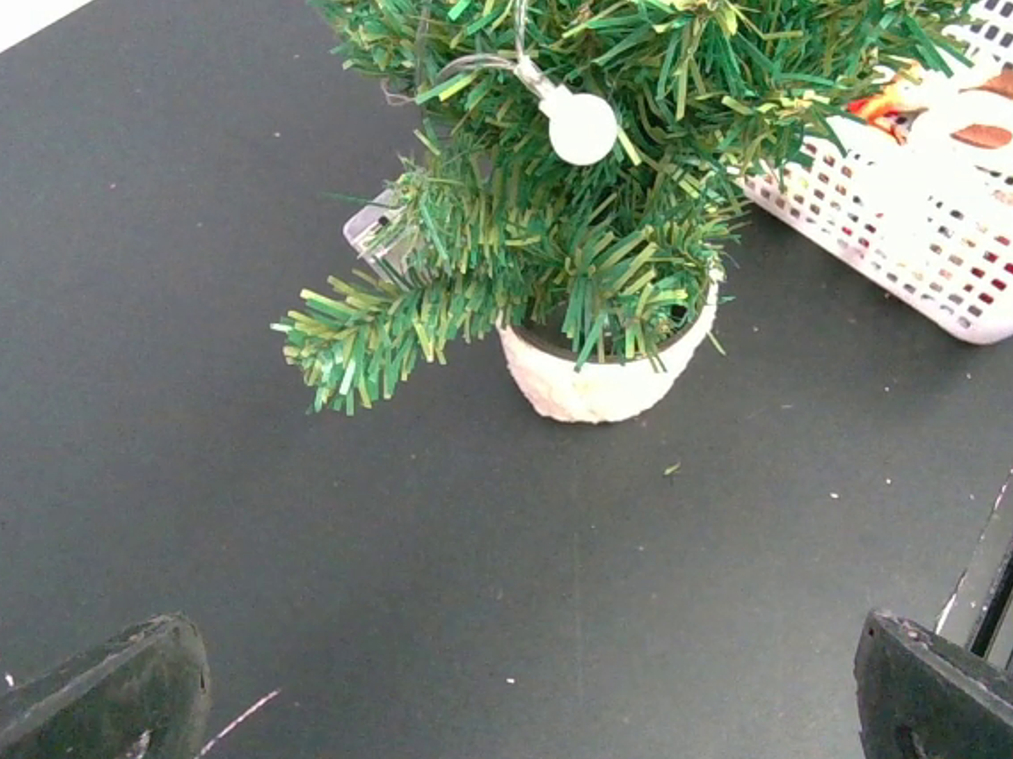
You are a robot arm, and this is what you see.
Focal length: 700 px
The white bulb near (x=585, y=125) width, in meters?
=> 0.015m
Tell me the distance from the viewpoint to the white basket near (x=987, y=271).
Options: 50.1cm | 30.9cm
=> 30.9cm
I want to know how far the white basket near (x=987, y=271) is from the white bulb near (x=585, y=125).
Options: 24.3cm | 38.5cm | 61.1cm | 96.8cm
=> 24.3cm
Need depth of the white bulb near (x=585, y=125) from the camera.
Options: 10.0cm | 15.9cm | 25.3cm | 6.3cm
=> 15.9cm
